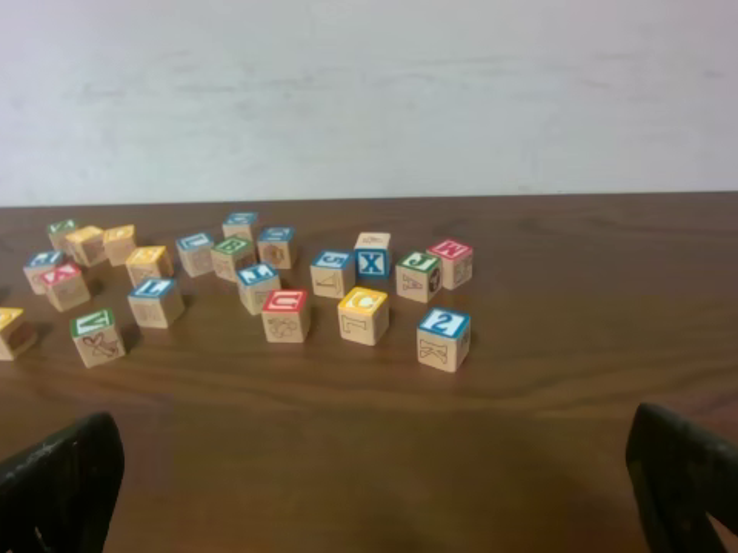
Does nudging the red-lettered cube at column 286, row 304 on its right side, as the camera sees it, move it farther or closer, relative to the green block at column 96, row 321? Closer
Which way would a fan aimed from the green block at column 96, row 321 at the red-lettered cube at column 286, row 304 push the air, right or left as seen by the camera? Right
